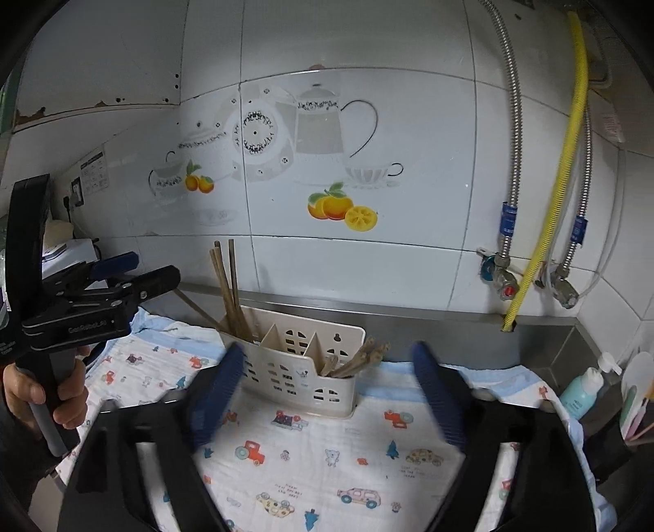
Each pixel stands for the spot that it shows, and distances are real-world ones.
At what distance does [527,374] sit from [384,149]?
0.456 metres

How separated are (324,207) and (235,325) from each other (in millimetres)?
215

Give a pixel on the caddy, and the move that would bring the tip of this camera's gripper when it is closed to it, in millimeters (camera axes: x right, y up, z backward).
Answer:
(294, 368), offset (-39, -73, -162)

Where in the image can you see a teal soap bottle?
[581, 393]

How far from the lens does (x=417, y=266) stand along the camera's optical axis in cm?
36.3

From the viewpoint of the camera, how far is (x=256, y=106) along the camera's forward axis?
0.291 meters

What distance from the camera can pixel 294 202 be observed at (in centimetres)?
35.5

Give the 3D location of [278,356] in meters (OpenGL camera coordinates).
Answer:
(-0.057, -0.092, -0.285)

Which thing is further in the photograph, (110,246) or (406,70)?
(110,246)

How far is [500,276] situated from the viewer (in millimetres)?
280

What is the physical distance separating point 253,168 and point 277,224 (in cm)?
9.4

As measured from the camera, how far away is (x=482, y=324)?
35.6 centimetres

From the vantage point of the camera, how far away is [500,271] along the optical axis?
28.4cm

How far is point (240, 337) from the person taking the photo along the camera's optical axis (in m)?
0.357

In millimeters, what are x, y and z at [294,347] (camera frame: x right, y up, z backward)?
(-48, -104, -367)

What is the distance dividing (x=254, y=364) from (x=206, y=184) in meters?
0.295

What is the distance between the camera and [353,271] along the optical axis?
390mm

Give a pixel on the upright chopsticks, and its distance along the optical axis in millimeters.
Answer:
[228, 303], 341 millimeters

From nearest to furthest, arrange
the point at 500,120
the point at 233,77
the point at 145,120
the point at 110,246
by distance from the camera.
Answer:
the point at 500,120
the point at 233,77
the point at 145,120
the point at 110,246

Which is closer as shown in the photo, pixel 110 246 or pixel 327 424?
pixel 327 424

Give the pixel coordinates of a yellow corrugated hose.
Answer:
(563, 164)
